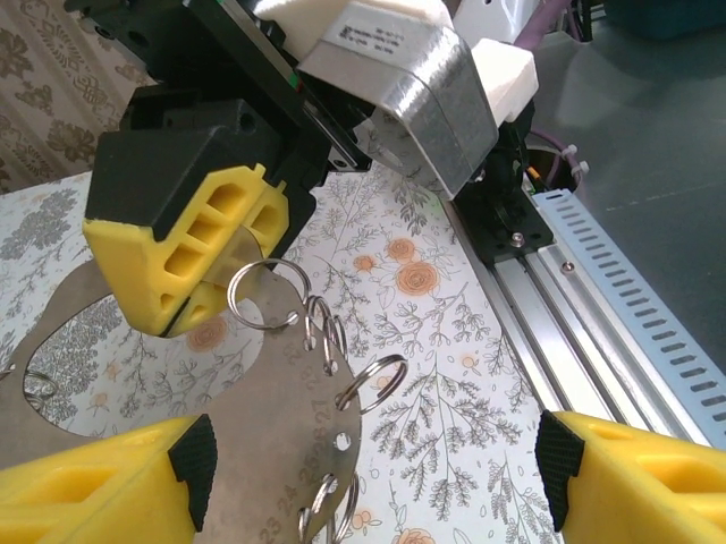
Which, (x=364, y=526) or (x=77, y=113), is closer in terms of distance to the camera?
(x=364, y=526)

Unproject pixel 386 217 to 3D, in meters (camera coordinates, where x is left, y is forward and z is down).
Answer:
(-0.021, 0.470, -0.059)

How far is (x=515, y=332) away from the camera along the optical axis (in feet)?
1.184

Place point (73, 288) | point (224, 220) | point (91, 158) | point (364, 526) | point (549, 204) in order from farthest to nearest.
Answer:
point (91, 158), point (549, 204), point (364, 526), point (73, 288), point (224, 220)

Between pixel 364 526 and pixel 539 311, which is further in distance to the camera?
pixel 539 311

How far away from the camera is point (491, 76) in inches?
5.01

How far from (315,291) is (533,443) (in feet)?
0.740

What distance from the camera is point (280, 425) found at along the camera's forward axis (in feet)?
0.384

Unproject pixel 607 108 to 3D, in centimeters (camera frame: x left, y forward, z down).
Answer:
(-28.8, 52.4, -19.7)

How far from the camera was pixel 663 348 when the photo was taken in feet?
1.086

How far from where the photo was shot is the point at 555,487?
3.40 inches

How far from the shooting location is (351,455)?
107 millimetres

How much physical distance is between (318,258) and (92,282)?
0.946 feet

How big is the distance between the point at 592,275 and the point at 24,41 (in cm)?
71.4

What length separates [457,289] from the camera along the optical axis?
0.397 m

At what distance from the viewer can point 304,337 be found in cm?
12.7

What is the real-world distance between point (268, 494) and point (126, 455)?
0.149ft
